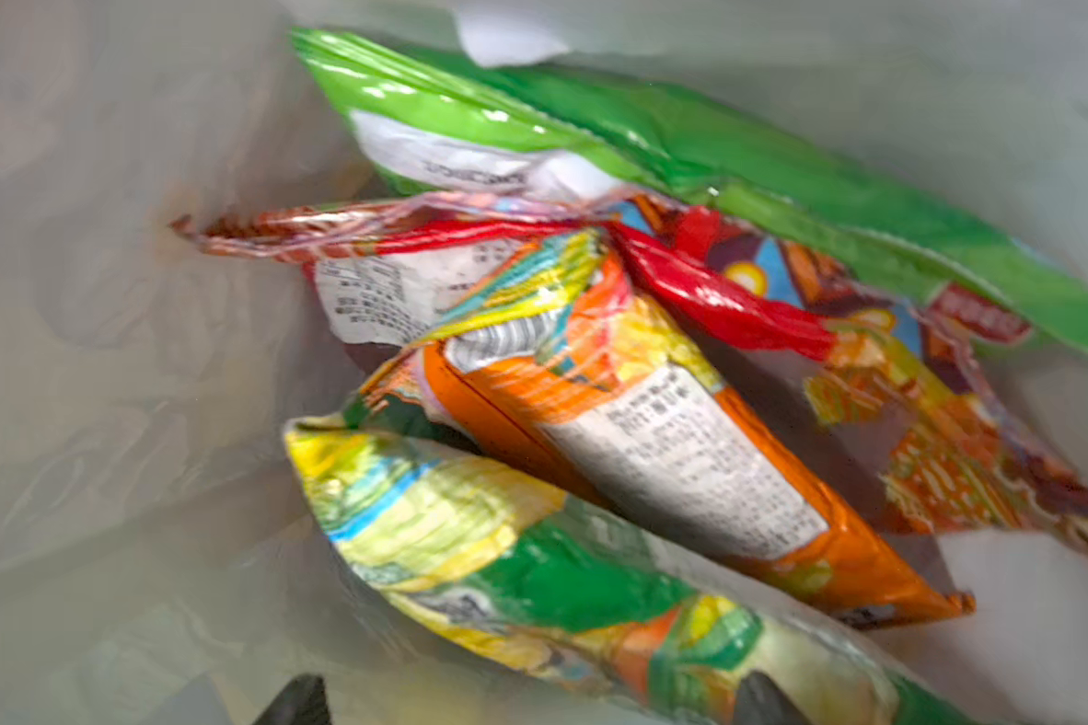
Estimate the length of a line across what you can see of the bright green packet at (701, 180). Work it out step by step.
Physical size ≈ 15.3 cm
Opposite edges: (317, 81), (1071, 277)
Size in the image = √((1071 - 317)² + (277 - 81)²) = 779 px
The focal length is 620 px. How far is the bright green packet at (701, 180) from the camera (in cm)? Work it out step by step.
Distance from the camera = focal length · physical size / size in the image = 620 · 15.3 / 779 = 12.2 cm
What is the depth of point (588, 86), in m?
0.121
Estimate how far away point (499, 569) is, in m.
0.114
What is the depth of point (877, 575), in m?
0.150
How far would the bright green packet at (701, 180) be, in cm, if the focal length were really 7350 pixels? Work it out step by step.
Distance from the camera = focal length · physical size / size in the image = 7350 · 15.3 / 779 = 144.4 cm
